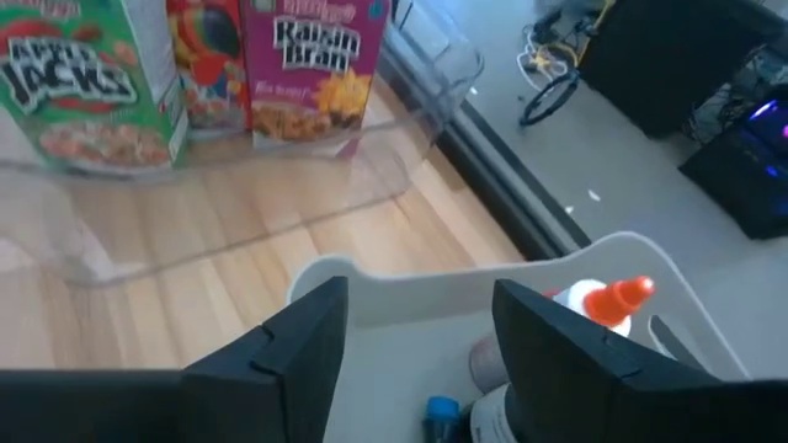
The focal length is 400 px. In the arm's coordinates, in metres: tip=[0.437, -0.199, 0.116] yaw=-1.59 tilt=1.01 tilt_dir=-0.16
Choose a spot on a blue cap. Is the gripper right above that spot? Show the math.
Blue cap: pixel (441, 405)
Spot straight below the gripper: (360, 397)
Gap right in the image ≈ 0.039 m
Gap up in the image ≈ -0.004 m
Image right, in the arm's axes = (cos(yaw), sin(yaw)) = (cos(-1.59), sin(-1.59)) = (-0.019, -1.000)
Image up, in the arm's axes = (-sin(yaw), cos(yaw)) = (1.000, -0.019)
Move = gap right * image right + gap up * image up = 0.039 * (-0.019, -1.000) + (-0.004) * (1.000, -0.019) = (-0.005, -0.039) m
Goal = tip + move = (0.437, -0.199) + (-0.005, -0.039) = (0.432, -0.238) m
Distance to move = sqrt((-0.005)^2 + (-0.039)^2) = 0.039 m
Lined up (within 0.02 m)? 0.039 >= 0.02, so no
